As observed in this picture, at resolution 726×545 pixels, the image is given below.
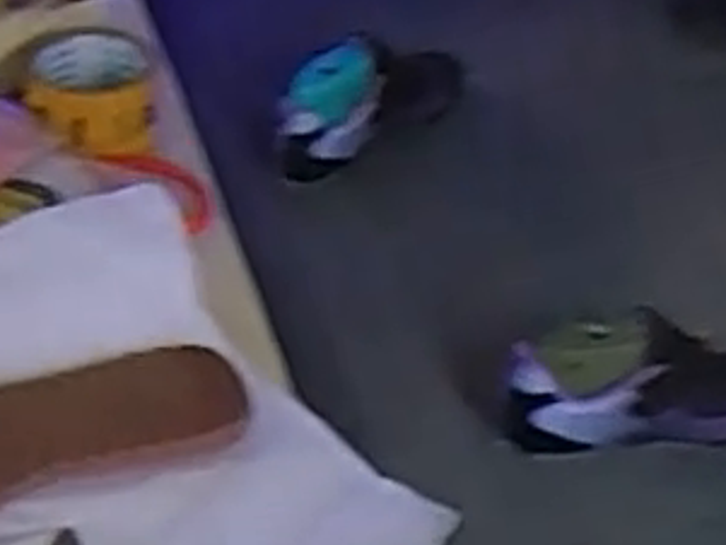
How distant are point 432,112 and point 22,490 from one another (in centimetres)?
53.7

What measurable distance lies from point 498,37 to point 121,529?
2.294 feet

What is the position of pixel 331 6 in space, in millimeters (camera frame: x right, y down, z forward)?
(-27, -231, 1325)

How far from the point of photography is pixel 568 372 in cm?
92.9

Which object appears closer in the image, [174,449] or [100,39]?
[174,449]

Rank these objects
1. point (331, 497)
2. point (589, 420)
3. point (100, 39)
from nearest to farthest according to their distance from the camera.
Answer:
point (331, 497) → point (589, 420) → point (100, 39)

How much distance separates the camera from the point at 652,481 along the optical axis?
0.947 meters

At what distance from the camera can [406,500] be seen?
2.683 ft

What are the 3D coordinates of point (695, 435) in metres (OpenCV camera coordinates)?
(0.204, 0.100, 0.961)

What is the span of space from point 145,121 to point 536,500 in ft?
1.169

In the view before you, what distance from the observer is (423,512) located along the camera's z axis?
0.811 metres

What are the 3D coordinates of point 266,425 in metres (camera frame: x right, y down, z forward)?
(-0.053, 0.083, 0.843)

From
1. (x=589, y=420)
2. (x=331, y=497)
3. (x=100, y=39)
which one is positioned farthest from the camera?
(x=100, y=39)

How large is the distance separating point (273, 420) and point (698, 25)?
2.410 ft

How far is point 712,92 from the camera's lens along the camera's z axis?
52.02 inches

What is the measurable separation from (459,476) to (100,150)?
12.58 inches

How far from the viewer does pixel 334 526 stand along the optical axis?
79.9 cm

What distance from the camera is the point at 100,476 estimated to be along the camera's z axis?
0.805 metres

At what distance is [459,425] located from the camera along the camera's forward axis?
967 mm

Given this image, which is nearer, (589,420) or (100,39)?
(589,420)

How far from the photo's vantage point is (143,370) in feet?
2.829

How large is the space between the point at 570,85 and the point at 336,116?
250mm
